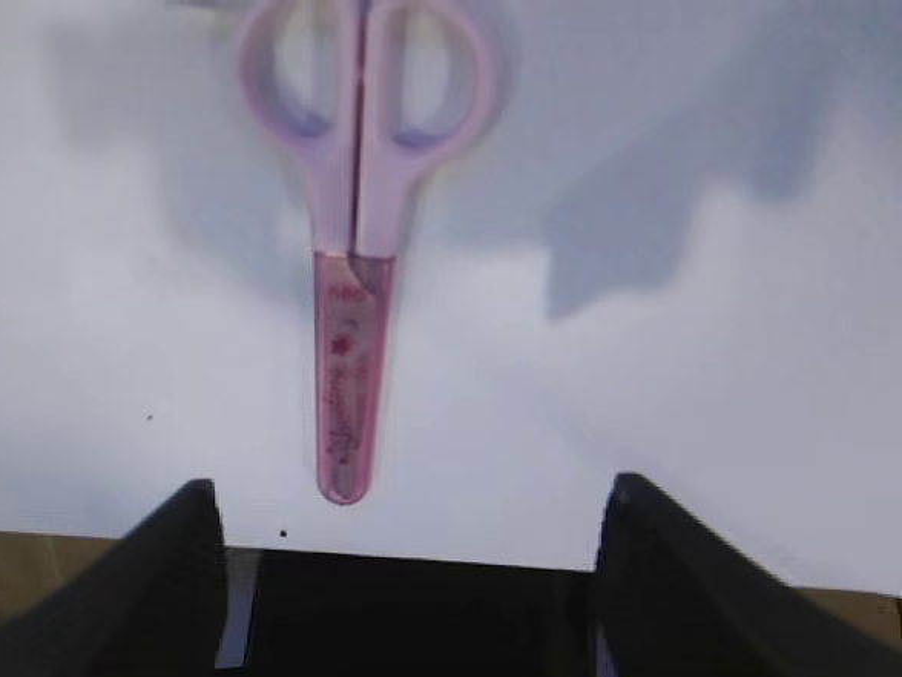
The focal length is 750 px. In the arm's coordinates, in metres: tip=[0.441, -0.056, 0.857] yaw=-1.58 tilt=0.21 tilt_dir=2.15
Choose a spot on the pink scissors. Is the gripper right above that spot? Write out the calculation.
Pink scissors: pixel (356, 232)
Going straight down, the gripper lands at: (451, 308)
Offset right in the image ≈ -0.021 m
Offset up in the image ≈ 0.019 m
Image right, in the arm's axes = (cos(yaw), sin(yaw)) = (cos(-1.58), sin(-1.58)) = (-0.009, -1.000)
Image up, in the arm's axes = (-sin(yaw), cos(yaw)) = (1.000, -0.009)
Move = offset right * image right + offset up * image up = -0.021 * (-0.009, -1.000) + 0.019 * (1.000, -0.009) = (0.019, 0.021) m
New position = tip + move = (0.441, -0.056) + (0.019, 0.021) = (0.460, -0.035) m
Distance to move = sqrt(0.019^2 + 0.021^2) = 0.028 m
Lined up (within 0.02 m)? 0.028 >= 0.02, so no
